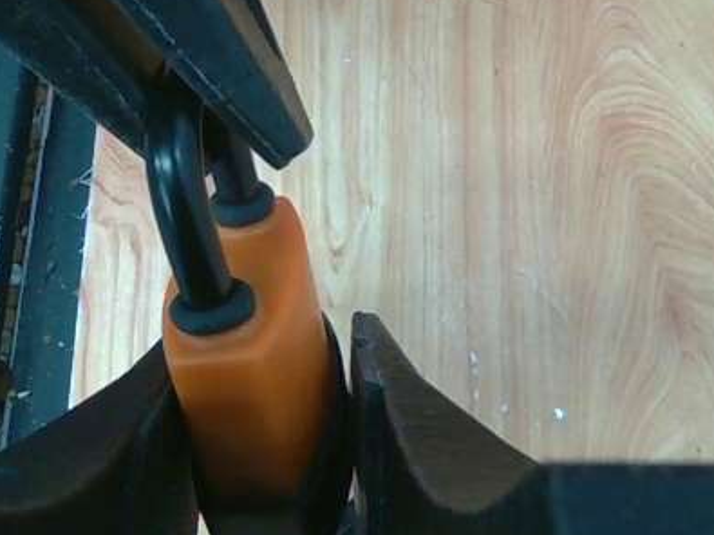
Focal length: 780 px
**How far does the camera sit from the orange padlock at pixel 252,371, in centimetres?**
9.9 centimetres

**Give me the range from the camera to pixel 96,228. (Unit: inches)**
9.4 inches

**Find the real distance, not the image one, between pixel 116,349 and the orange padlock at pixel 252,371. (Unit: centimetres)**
14.3 centimetres

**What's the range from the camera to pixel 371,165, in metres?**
0.233 metres

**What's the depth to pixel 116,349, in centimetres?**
22.9 centimetres

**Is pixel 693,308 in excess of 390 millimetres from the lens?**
No

